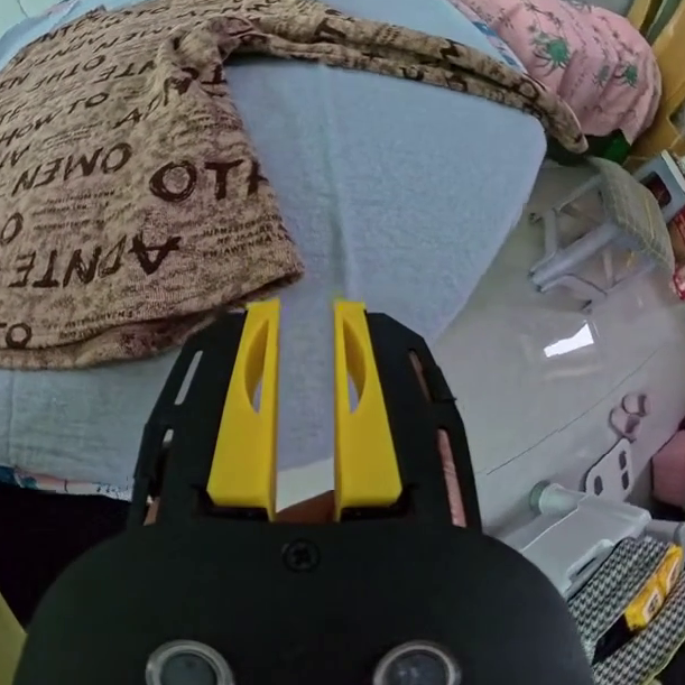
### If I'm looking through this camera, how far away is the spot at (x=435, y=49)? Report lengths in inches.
Roughly 10 inches.

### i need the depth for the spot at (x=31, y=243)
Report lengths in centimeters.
About 19 centimeters.

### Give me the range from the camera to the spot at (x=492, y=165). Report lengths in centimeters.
28 centimeters.

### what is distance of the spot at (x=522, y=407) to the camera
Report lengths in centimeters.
115 centimeters or so.

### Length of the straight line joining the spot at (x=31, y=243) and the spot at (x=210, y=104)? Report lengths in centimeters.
21 centimeters

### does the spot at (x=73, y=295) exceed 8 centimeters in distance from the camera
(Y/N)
Y

